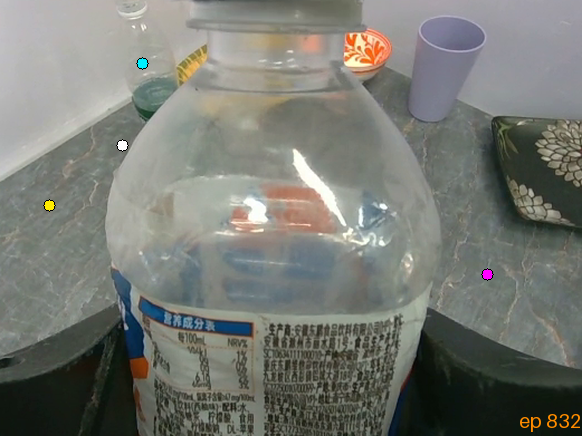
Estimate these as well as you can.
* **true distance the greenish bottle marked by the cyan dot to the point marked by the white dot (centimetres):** 17.7
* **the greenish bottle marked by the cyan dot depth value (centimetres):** 49.6
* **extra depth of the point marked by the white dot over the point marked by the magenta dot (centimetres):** 12.5
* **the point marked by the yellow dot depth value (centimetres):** 56.8
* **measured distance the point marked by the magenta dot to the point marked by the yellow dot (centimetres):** 55.9
